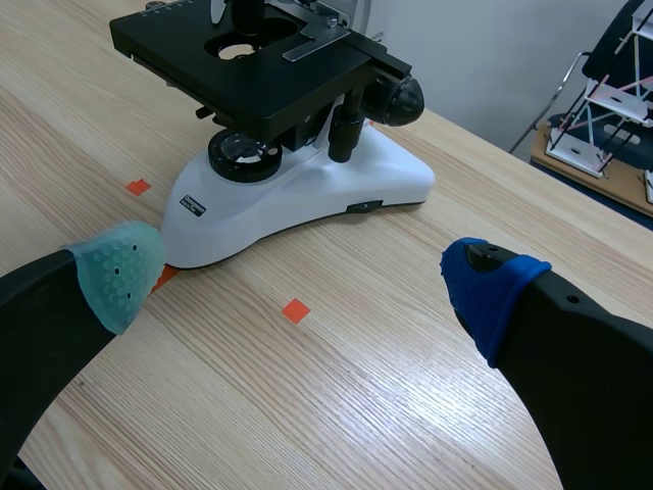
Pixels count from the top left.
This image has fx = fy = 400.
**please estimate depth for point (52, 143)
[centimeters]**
43.2 centimeters

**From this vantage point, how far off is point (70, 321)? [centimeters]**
8.8 centimeters

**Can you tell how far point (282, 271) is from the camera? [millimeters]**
385 millimeters

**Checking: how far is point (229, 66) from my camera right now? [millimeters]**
249 millimeters

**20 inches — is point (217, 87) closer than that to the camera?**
yes

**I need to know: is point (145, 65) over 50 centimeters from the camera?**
no

